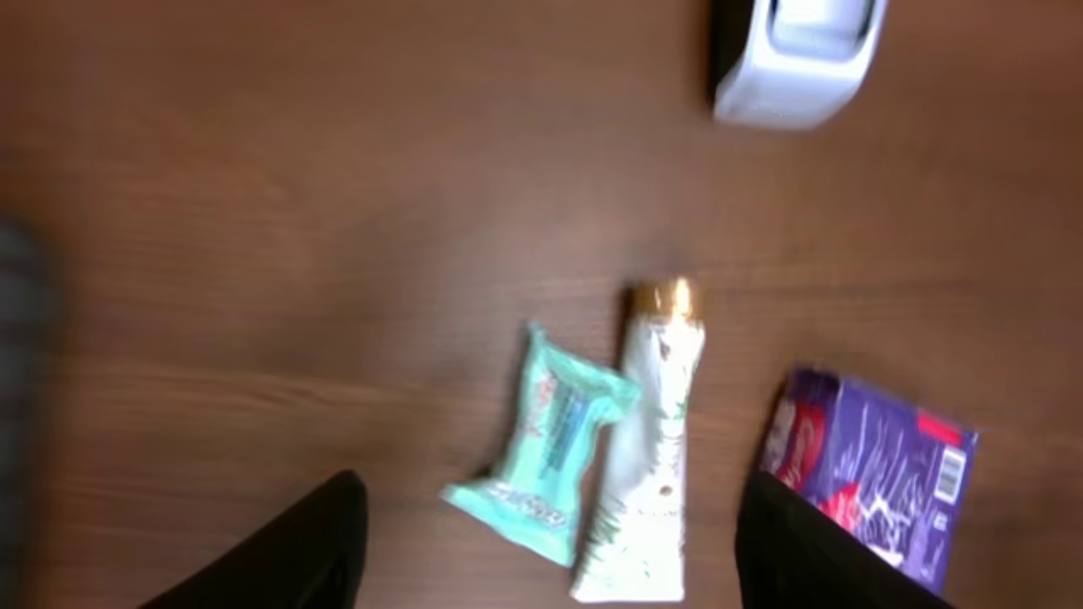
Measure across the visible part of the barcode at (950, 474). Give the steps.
Physical size ≈ 3.5 cm
Opposite edges: (944, 502), (956, 450)
Size in pixels = √((956 - 944)² + (502 - 450)²) = 53 px
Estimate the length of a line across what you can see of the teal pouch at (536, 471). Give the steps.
Physical size ≈ 11.9 cm
Opposite edges: (503, 535), (593, 366)
Size in pixels = √((593 - 503)² + (535 - 366)²) = 191 px
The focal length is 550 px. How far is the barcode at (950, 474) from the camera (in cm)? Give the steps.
Distance = focal length × physical size / size in pixels = 550 × 3.5 / 53 = 36.3 cm
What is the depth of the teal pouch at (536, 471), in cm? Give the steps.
Distance = focal length × physical size / size in pixels = 550 × 11.9 / 191 = 34.3 cm
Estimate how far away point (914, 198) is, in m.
0.439
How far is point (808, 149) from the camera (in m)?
0.425
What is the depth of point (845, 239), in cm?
42.6
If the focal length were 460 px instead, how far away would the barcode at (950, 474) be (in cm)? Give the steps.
Distance = focal length × physical size / size in pixels = 460 × 3.5 / 53 = 30.4 cm
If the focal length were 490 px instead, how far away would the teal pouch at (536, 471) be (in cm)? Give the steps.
Distance = focal length × physical size / size in pixels = 490 × 11.9 / 191 = 30.5 cm
